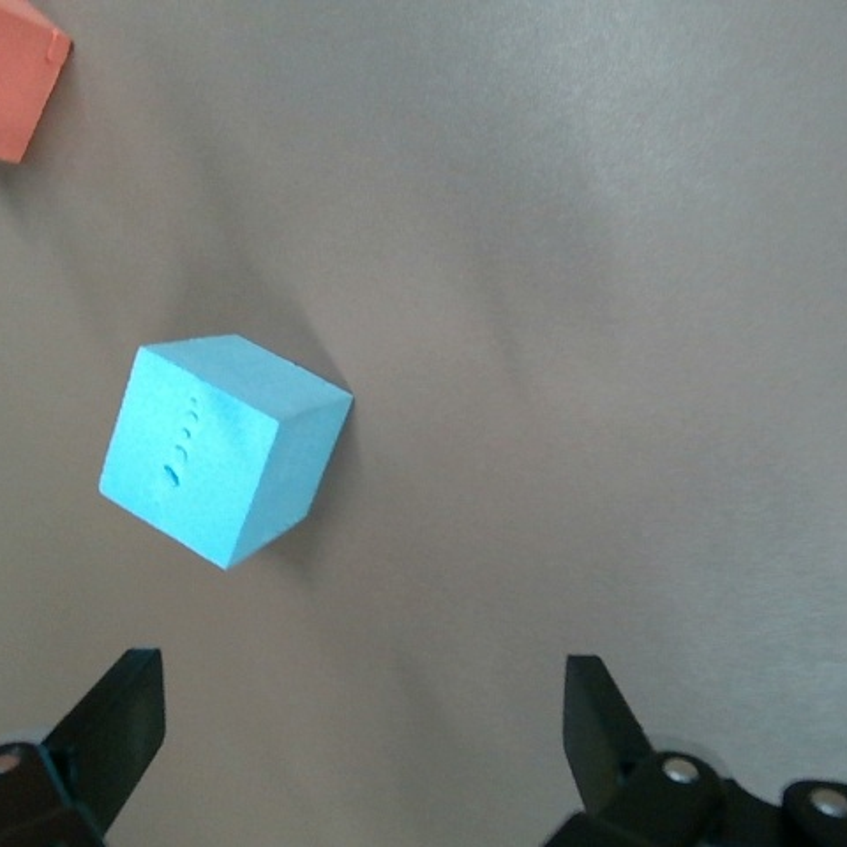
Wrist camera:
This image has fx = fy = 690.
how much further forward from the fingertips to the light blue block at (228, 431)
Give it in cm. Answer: Roughly 6.8 centimetres.
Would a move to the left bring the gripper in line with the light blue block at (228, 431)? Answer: yes
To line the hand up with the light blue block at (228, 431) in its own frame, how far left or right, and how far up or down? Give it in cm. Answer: 4.9 centimetres to the left, 5.6 centimetres up.
